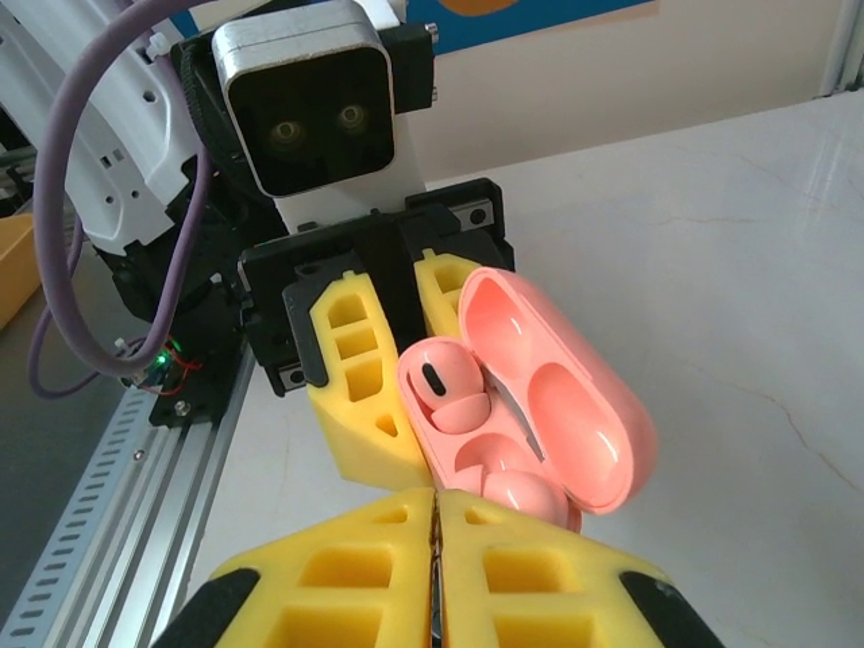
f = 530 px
**If this photo were printed on clear film and viewed from the front, would the lid be on the right or left of the pink earbud at (446,377)?**
Right.

**If the lid and the pink earbud at (446,377) traded places, would the pink earbud at (446,377) end up to the left or right of the lid?**
Right.

